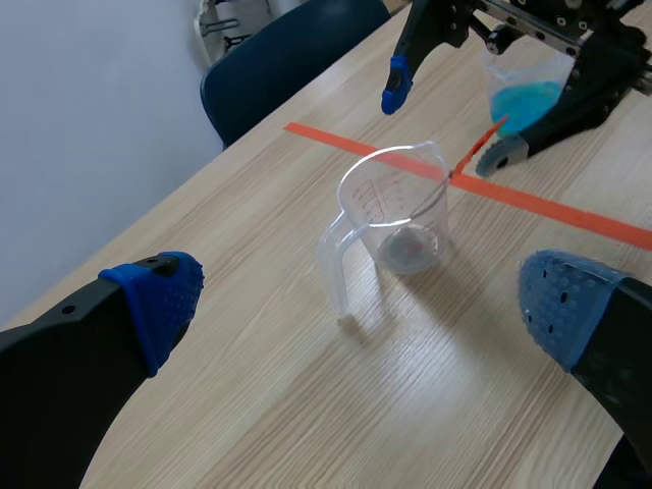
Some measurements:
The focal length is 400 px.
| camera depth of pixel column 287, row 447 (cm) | 30.5 |
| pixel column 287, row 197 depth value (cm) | 51.0 |
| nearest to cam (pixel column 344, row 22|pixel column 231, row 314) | pixel column 231, row 314 |
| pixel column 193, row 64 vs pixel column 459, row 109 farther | pixel column 193, row 64 |
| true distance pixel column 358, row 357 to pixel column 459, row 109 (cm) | 35.2 |
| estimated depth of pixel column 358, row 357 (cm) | 33.5 |
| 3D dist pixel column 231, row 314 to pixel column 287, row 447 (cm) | 15.4 |
